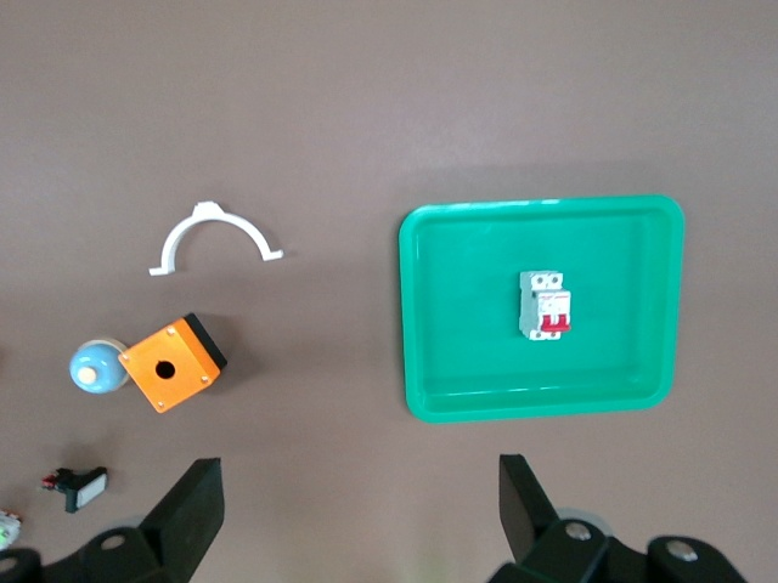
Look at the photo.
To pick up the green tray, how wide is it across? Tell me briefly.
Around 32.6 cm across.
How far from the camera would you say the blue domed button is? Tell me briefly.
53.1 cm or so.
